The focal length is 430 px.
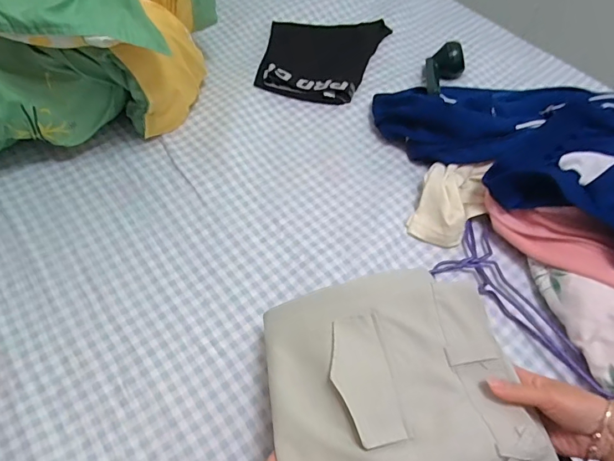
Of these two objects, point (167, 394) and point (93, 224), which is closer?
point (167, 394)

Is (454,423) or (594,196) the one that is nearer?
(454,423)

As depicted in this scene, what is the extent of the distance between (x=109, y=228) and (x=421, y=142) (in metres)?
0.544

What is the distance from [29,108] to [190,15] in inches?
12.90

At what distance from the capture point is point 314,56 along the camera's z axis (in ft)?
3.086

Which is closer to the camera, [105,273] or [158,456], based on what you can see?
[158,456]

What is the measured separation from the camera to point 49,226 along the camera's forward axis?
2.208 ft

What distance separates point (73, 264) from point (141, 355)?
0.190 metres

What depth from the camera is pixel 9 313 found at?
0.597 m

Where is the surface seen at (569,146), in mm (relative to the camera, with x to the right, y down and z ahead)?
(413, -132, 669)

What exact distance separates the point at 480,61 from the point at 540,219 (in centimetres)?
45.2

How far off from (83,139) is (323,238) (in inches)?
17.52

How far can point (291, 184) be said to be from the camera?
29.50 inches

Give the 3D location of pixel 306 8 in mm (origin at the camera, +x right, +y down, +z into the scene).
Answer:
(-1, -528, 1012)

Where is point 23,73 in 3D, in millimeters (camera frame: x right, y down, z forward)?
(-404, -223, 608)

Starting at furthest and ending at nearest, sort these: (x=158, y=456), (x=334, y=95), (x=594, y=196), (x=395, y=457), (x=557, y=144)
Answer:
(x=334, y=95) > (x=557, y=144) > (x=594, y=196) > (x=158, y=456) > (x=395, y=457)

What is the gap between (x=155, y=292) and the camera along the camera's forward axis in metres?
0.623

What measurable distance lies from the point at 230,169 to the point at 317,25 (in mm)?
466

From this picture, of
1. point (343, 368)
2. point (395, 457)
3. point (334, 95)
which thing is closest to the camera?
point (395, 457)

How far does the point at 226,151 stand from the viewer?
769 millimetres

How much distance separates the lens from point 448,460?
390 millimetres

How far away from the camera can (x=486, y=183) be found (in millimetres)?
654

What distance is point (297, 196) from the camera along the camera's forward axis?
73.1cm
